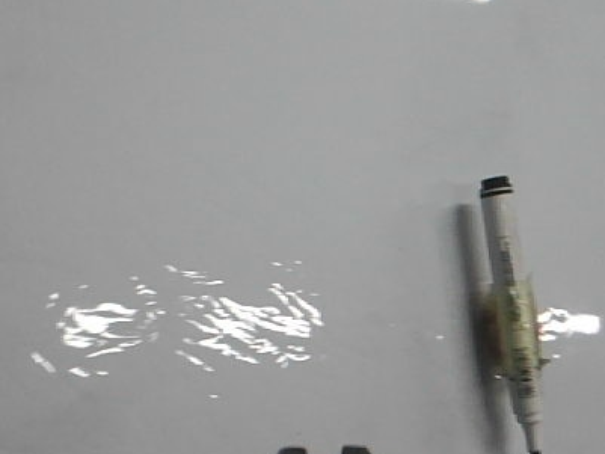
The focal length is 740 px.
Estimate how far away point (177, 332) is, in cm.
30.1
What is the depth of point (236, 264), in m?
0.31
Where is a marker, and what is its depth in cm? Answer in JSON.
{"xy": [512, 293], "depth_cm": 34.2}
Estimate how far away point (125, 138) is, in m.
0.30
